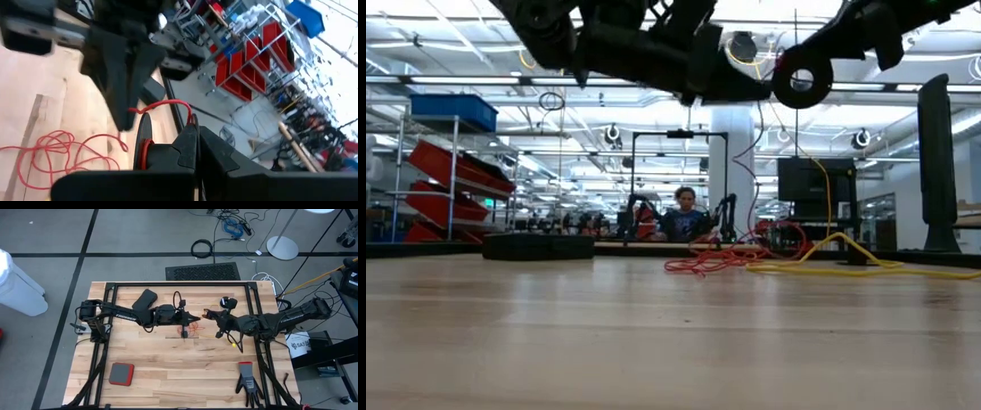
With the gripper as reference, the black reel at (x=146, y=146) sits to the left.
